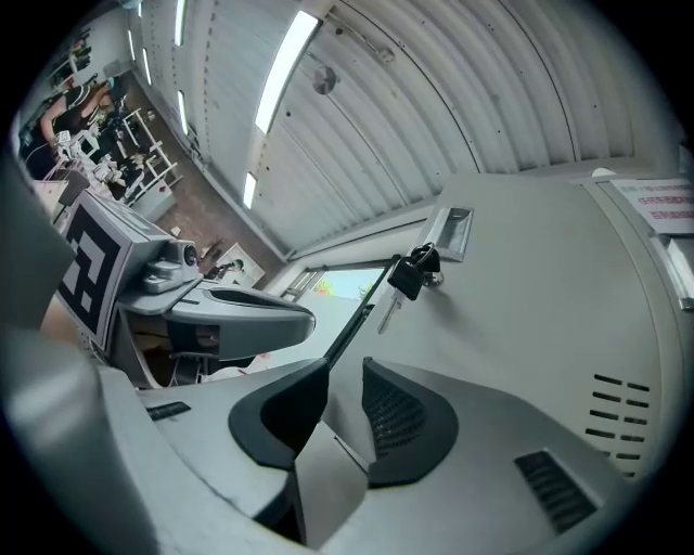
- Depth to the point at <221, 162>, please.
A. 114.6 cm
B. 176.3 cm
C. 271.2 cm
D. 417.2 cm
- C.
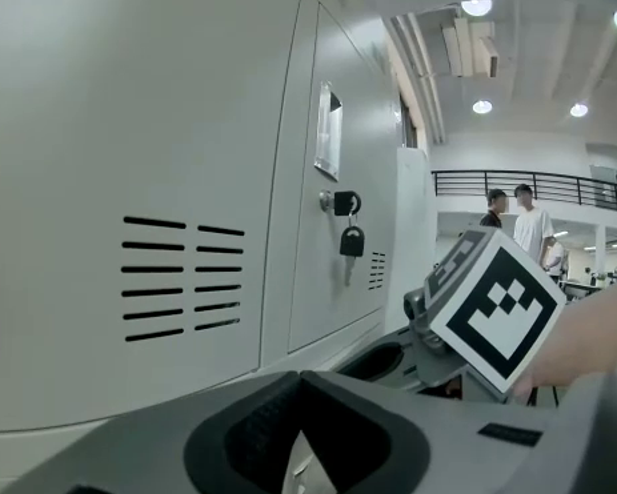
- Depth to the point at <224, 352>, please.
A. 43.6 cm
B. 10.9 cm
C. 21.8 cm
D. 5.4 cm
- B.
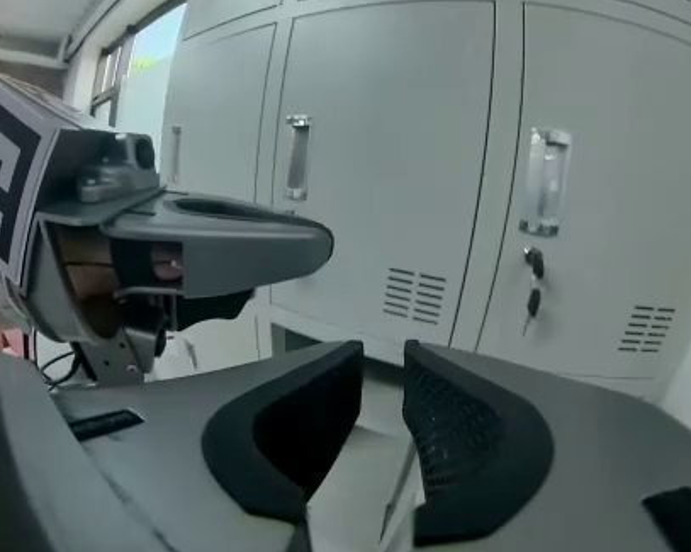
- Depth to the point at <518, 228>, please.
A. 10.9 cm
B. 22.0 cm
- B.
